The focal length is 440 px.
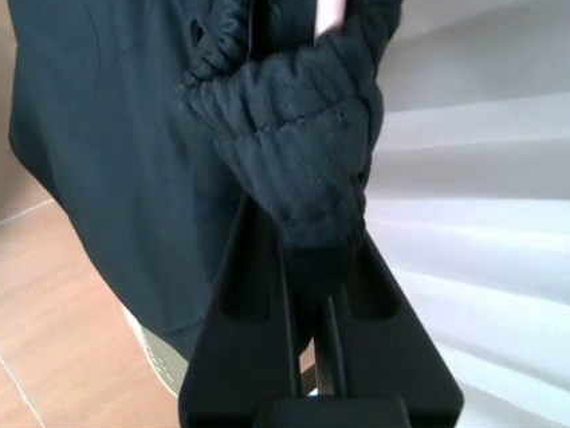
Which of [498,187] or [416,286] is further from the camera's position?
[416,286]

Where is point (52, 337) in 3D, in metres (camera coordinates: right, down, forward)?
(-0.552, 0.295, 1.002)

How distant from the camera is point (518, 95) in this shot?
0.616 meters

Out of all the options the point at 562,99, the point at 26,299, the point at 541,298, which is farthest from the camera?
the point at 26,299

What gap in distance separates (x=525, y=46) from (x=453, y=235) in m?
0.362

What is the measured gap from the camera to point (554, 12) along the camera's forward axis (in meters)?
0.541

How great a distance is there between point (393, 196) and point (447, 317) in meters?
0.282

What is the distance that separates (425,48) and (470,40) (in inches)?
3.07

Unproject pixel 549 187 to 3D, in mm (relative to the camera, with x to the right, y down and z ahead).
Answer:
(378, -38, 640)

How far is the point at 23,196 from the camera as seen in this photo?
3.073ft

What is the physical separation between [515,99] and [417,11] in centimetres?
20.6

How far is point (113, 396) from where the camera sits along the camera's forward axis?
1.100 m

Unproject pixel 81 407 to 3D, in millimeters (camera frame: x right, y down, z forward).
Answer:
(-508, 482, 1056)

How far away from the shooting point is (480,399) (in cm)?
97.2

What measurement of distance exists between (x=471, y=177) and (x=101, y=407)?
101.5 centimetres

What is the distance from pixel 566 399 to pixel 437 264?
30.4cm

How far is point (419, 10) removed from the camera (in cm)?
68.3

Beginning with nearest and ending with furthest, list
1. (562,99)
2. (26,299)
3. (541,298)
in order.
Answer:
(562,99)
(541,298)
(26,299)

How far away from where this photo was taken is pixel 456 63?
670 millimetres

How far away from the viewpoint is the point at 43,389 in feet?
3.290

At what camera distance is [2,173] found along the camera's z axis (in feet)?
2.981

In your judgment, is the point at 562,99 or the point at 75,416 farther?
the point at 75,416
